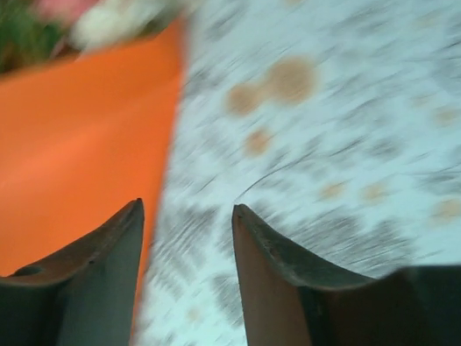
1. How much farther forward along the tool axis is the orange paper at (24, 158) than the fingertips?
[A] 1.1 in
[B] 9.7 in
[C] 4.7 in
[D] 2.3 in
[C]
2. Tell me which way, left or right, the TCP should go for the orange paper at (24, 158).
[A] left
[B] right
[A]
